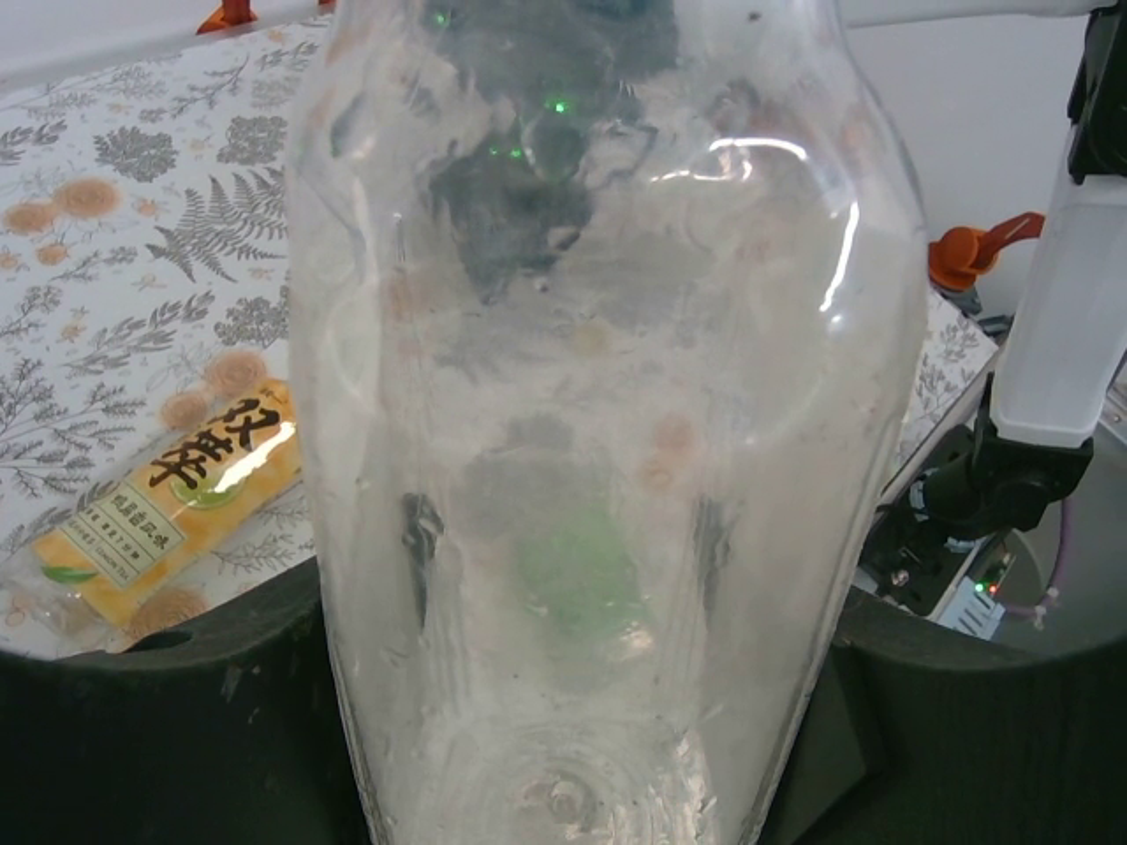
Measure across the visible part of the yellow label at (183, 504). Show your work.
Physical size: about 5.8 cm
Endpoints: (151, 460), (213, 546)
Apparent size = sqrt((213 - 151)^2 + (546 - 460)^2) = 106 px
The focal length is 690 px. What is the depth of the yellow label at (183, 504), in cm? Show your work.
Distance from the camera = focal length * physical size / apparent size = 690 * 5.8 / 106 = 37.8 cm
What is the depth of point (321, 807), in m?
0.09
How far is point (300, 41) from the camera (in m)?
0.66
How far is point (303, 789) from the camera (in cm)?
7.8
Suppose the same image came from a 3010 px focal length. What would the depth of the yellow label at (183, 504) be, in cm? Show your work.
Distance from the camera = focal length * physical size / apparent size = 3010 * 5.8 / 106 = 164.7 cm
